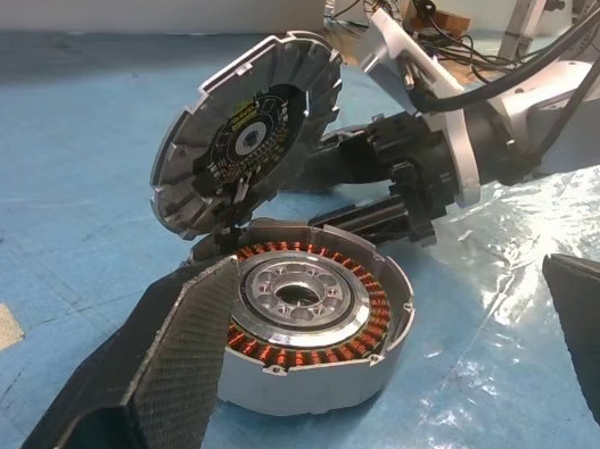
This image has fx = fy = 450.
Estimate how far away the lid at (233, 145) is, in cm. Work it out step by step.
Actual size ≈ 8.7 cm
Opposite edges: (159, 220), (331, 48)
Apparent size = √((331 − 159)² + (220 − 48)²) = 243 px
Distance from the camera = focal length × actual size / apparent size = 450 × 8.7 / 243 = 16.1 cm
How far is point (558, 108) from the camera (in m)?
0.224
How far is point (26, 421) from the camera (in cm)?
14.1
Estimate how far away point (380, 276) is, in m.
0.199
